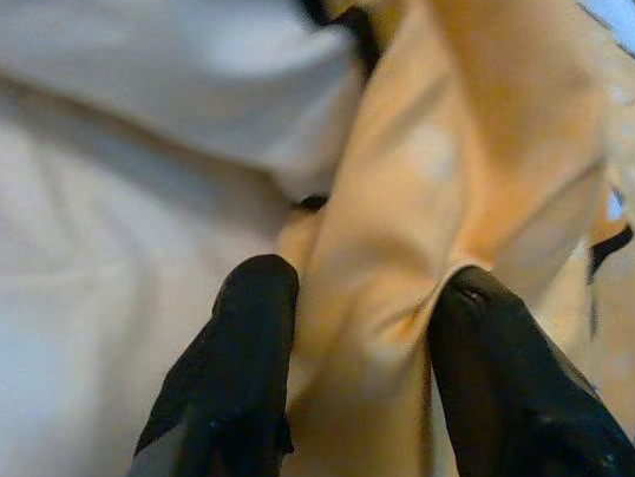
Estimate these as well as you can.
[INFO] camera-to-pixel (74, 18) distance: 0.088 m
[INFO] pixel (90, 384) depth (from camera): 0.100 m
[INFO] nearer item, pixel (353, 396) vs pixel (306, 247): pixel (353, 396)
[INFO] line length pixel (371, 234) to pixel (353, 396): 0.028 m
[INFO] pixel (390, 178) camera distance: 0.085 m
